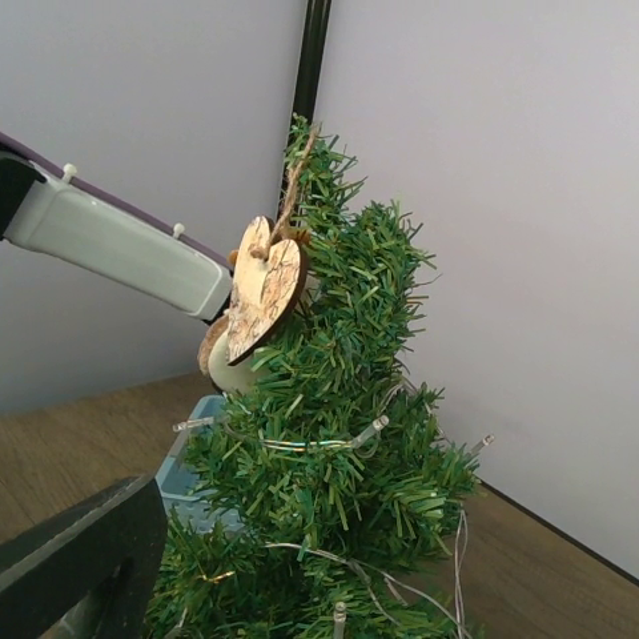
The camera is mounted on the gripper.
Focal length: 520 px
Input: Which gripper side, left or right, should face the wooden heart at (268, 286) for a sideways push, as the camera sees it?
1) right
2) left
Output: 2
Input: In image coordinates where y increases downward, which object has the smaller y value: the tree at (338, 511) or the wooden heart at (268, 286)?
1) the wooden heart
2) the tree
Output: 1
